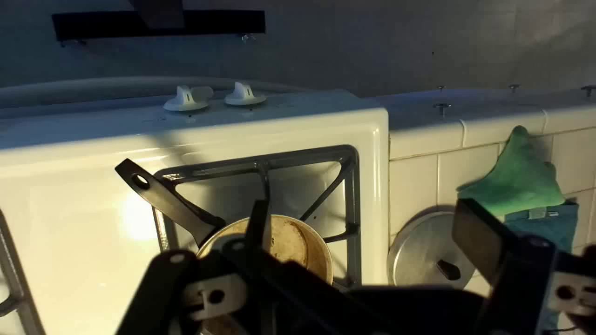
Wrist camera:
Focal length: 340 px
In this picture, how far from the camera is the spot at pixel (75, 146) in cm? Number only.
35.6

What is the depth value of the spot at pixel (505, 26) in cm? Number only.
168.5

The spot at pixel (257, 43) is how far from the camera in cm? Number only.
134.7

Who is nearer to the camera, the spot at pixel (577, 71) or the spot at pixel (127, 117)?
spot at pixel (127, 117)

is the camera less than 50 cm away from the spot at pixel (30, 198)
Write 1 for yes and 0 for no.
1

In the actual world, the spot at pixel (257, 43) is how far from the spot at pixel (577, 71) in cm? Number only.
178.9

